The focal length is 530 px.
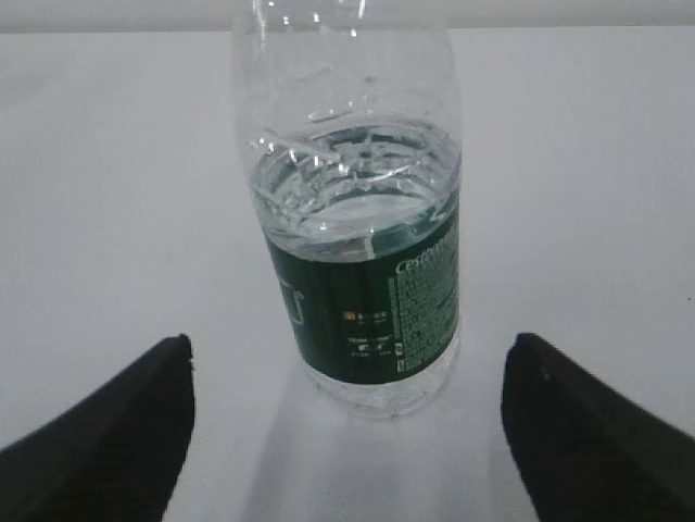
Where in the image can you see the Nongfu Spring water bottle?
(353, 218)

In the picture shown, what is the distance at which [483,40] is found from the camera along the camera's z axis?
0.40 metres

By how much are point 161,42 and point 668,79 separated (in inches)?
15.29

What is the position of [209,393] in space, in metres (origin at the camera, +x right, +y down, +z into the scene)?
(-0.054, 0.058, 0.204)

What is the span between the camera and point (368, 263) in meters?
0.14

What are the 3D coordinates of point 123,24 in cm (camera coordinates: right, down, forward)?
(-21.1, -20.2, 50.0)

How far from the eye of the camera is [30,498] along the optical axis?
6.3 cm

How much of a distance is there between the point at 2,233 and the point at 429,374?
0.25m

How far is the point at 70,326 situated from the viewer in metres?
0.24

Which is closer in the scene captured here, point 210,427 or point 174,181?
point 210,427

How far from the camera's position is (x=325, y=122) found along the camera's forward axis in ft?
1.12

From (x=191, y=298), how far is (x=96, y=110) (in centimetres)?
21.6

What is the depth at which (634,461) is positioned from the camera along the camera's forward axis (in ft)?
0.23

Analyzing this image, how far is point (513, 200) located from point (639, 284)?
0.232 feet

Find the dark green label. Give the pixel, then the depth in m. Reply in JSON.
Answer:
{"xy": [375, 299], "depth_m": 0.144}

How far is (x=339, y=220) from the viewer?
13.6cm

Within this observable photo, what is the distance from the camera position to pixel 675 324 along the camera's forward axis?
204 mm

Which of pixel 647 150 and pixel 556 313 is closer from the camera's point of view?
pixel 556 313

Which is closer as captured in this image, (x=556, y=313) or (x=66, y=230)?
(x=556, y=313)
